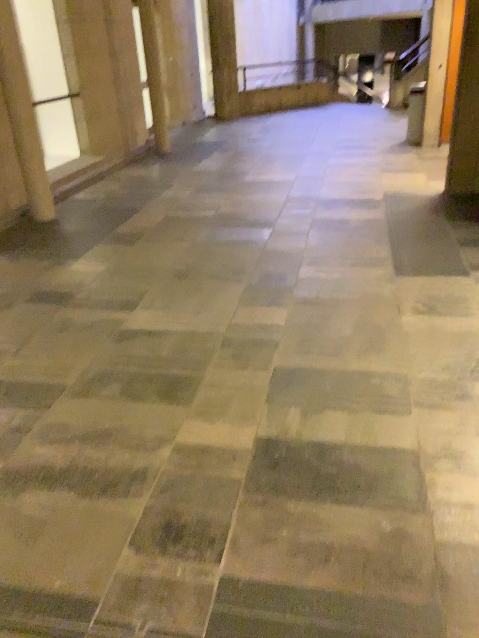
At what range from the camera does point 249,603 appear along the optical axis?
1429 mm

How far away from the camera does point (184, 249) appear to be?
13.3 feet

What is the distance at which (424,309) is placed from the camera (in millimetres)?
2957

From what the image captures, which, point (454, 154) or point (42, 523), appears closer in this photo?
point (42, 523)

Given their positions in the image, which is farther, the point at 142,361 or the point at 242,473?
the point at 142,361

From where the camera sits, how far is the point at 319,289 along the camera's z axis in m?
3.25

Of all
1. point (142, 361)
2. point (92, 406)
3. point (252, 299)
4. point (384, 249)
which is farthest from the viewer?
point (384, 249)

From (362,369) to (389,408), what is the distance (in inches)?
12.1

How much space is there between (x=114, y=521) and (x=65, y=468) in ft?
1.14

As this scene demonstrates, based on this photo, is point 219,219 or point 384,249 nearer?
point 384,249

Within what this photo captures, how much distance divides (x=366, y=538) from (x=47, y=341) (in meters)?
1.93

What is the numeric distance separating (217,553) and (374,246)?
2816 mm

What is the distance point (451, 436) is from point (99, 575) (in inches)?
51.7

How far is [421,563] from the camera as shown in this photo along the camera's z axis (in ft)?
4.98

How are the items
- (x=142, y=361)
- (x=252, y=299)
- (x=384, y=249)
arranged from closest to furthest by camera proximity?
(x=142, y=361)
(x=252, y=299)
(x=384, y=249)

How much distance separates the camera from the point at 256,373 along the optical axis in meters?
2.45

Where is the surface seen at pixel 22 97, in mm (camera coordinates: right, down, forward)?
(-1873, -1865, 4609)

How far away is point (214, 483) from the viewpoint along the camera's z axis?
1.84 meters

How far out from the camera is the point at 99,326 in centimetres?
295

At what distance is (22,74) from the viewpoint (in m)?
4.61

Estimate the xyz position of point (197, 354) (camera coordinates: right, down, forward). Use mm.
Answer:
(-205, 208, 2639)

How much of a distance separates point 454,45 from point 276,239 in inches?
91.0

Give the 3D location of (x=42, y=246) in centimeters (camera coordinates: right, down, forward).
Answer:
(-158, -53, 428)
